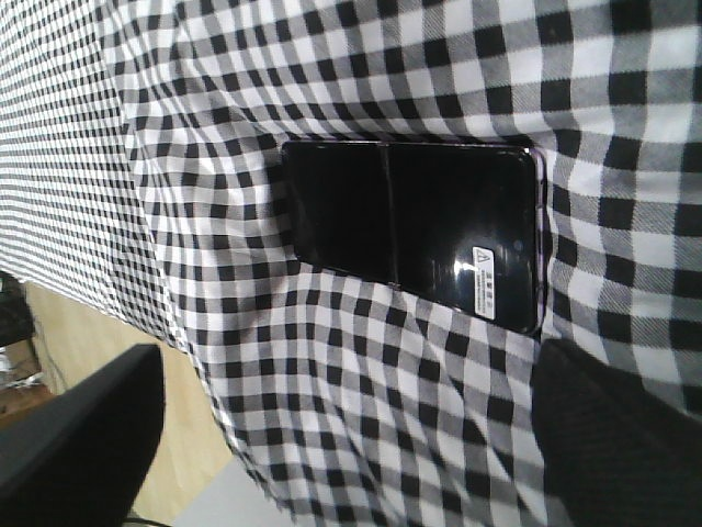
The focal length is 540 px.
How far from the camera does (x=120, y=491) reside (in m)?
0.091

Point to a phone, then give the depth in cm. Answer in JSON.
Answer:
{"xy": [411, 236], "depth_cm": 25.6}

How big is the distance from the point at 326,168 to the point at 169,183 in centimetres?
11.9

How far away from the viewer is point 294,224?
0.328 m

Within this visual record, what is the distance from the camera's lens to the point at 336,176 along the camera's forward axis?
28.7 centimetres

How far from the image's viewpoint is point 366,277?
291 millimetres

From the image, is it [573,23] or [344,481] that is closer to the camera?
[573,23]

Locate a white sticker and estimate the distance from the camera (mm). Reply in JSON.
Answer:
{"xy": [484, 279], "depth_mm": 227}

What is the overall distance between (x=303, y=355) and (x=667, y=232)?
20.9 cm

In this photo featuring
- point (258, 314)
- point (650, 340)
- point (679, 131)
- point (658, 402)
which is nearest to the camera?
point (658, 402)

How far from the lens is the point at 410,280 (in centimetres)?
26.6

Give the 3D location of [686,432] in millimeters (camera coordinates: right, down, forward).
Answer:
(95, 52, 156)

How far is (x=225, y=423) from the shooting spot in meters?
0.354

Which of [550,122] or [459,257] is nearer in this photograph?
[550,122]

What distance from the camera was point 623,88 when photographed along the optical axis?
158mm

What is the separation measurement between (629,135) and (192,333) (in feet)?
0.917

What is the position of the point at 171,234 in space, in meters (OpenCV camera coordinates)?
(-0.123, -0.010, 0.373)

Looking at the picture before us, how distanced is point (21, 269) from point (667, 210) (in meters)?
1.213

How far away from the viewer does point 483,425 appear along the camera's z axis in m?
0.230
